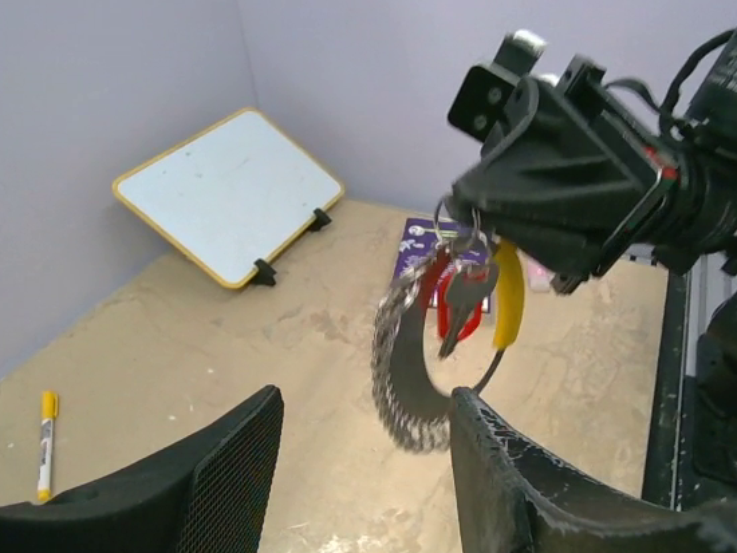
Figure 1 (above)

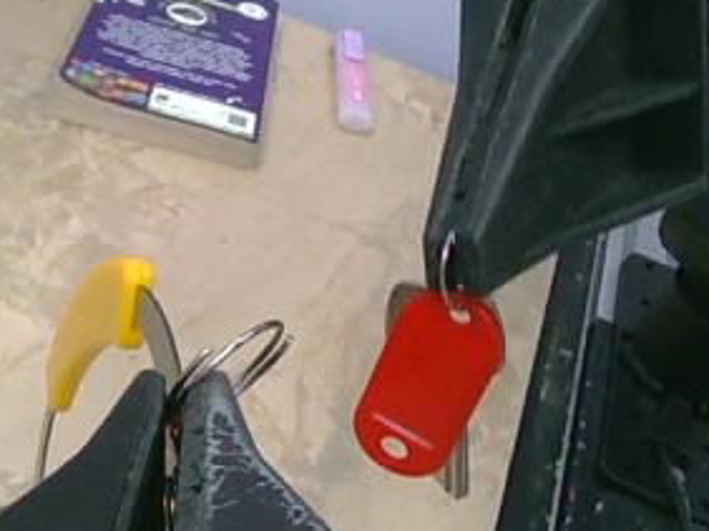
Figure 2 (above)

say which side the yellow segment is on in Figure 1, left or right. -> right
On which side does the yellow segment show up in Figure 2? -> left
